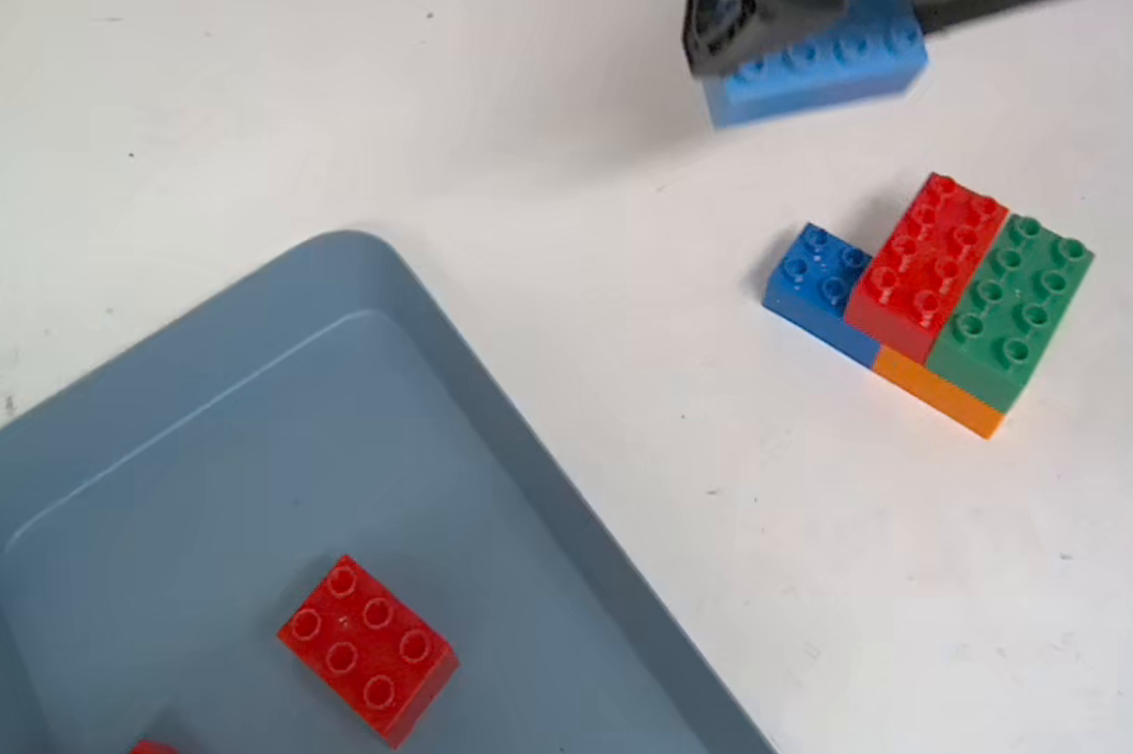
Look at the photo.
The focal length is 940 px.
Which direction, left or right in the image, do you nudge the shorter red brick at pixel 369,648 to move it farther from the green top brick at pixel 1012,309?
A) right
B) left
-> B)
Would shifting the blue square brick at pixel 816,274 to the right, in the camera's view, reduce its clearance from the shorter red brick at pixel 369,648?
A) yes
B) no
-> B)
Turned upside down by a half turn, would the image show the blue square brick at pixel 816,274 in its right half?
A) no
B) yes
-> A)
